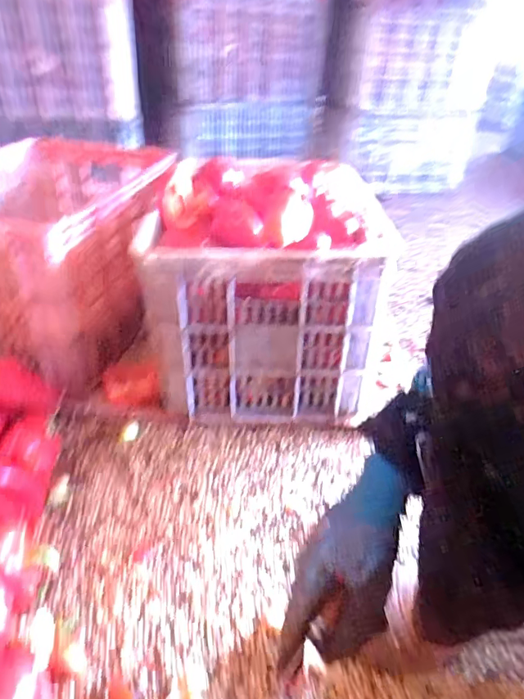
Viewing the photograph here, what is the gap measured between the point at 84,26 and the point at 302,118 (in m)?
0.842

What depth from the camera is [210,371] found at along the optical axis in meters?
0.703

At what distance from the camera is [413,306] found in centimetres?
110.7

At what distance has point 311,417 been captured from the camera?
74.6 centimetres

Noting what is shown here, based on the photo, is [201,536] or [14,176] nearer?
[201,536]

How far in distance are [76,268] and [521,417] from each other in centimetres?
62.8

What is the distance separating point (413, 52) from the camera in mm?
1614

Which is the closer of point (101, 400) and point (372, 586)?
point (372, 586)

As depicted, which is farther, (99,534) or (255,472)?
(255,472)

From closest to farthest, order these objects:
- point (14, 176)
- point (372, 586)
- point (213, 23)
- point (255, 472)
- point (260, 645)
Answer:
point (372, 586), point (260, 645), point (255, 472), point (14, 176), point (213, 23)

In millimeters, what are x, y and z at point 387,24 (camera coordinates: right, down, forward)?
(408, -1055, 1532)

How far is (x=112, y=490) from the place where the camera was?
637mm

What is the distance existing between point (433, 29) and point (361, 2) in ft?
1.044

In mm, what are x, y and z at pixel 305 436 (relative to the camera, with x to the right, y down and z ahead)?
(69, 138, 748)

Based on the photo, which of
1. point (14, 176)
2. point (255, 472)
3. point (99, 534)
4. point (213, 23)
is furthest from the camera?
point (213, 23)

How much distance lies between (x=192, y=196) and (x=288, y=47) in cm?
112.8

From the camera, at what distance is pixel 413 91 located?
1.685 m

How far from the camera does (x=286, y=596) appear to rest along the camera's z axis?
1.788 feet

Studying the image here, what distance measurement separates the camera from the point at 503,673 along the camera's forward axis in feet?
1.624

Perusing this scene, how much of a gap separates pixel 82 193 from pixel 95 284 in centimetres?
50.6

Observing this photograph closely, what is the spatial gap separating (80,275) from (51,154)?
515mm

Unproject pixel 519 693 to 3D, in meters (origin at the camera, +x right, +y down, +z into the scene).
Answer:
(0.262, 0.350, 0.481)

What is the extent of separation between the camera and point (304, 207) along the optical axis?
2.402ft
